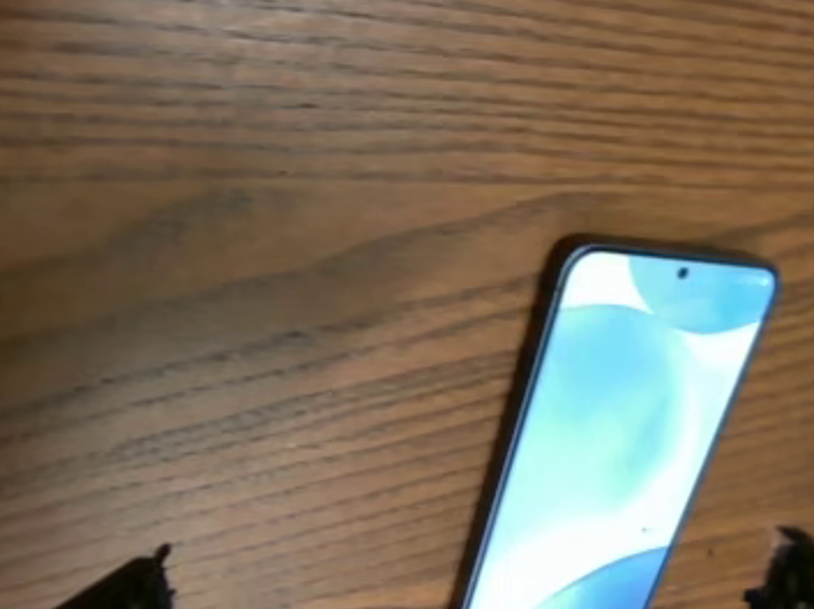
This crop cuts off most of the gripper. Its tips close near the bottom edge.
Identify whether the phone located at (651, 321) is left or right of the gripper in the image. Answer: right
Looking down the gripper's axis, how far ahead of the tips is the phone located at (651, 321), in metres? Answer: ~0.115 m
